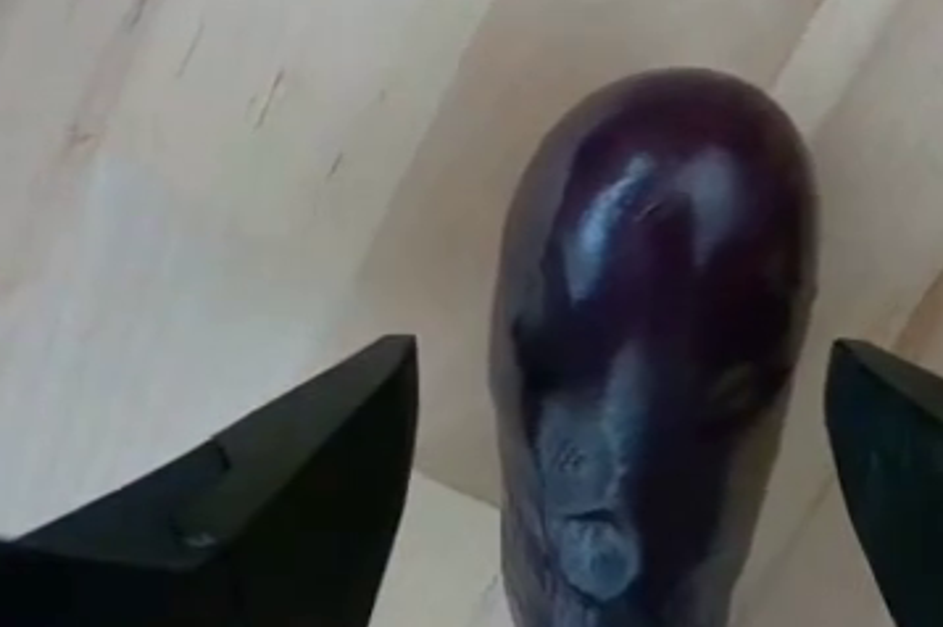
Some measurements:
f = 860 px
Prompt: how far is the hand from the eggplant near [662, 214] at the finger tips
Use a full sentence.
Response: The Euclidean distance from the gripper fingertips to the eggplant near [662, 214] is 0.9 in.

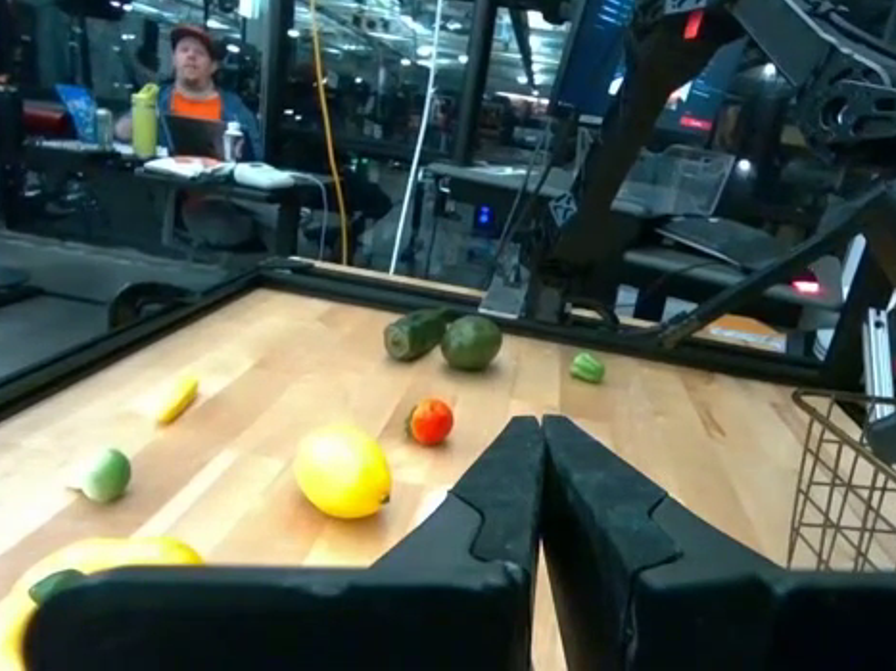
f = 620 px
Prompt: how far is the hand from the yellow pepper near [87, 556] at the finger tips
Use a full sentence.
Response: The Euclidean distance from the gripper fingertips to the yellow pepper near [87, 556] is 7.8 in.

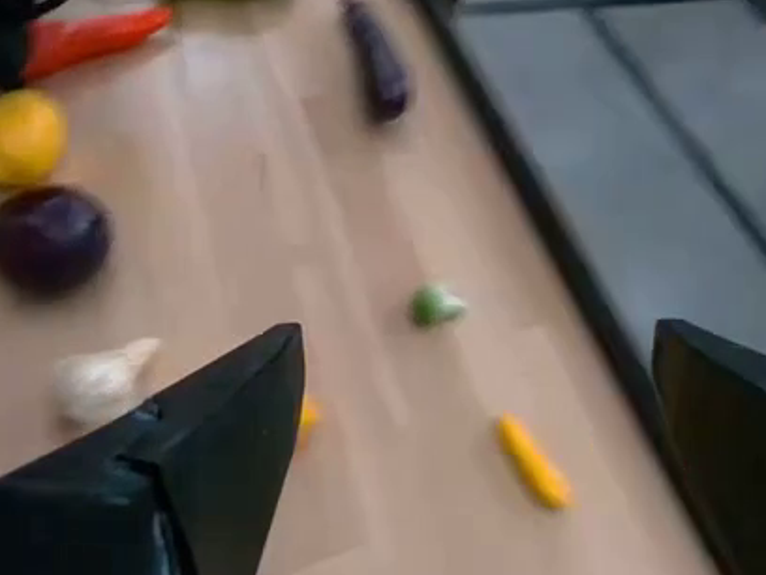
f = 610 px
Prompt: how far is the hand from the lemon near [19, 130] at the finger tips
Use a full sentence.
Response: The Euclidean distance from the gripper fingertips to the lemon near [19, 130] is 16.1 in.

